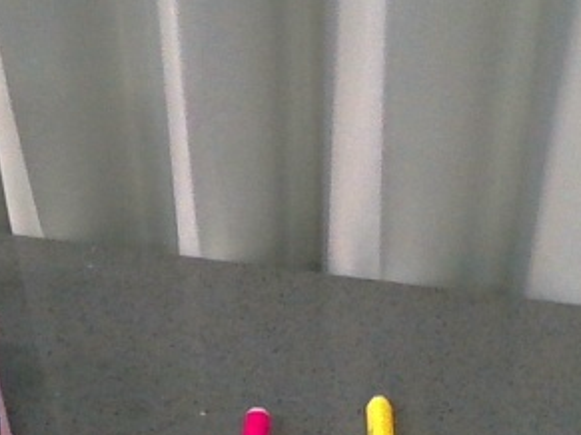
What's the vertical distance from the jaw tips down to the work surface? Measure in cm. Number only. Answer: 29.8
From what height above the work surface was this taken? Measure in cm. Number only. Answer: 36.6
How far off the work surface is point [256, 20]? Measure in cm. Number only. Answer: 20.8
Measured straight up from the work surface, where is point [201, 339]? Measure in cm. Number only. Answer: 0.0
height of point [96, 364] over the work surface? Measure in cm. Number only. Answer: 0.0
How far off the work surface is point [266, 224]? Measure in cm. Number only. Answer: 2.6
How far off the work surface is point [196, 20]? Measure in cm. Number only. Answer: 21.3
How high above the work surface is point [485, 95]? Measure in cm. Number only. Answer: 15.8
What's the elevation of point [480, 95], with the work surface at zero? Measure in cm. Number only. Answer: 15.8
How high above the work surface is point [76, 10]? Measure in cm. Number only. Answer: 20.9
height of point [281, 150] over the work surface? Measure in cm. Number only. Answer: 9.6
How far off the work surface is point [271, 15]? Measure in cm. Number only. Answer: 21.0
